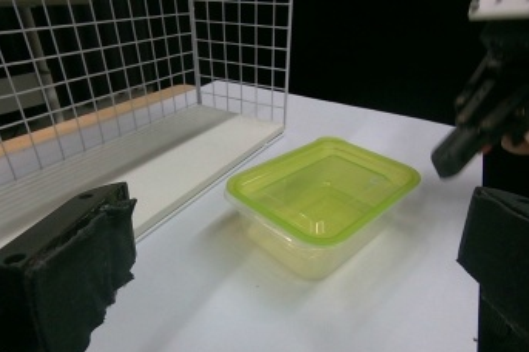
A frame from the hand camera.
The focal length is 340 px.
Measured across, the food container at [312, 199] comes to 11 cm.
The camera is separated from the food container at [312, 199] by 34 cm.
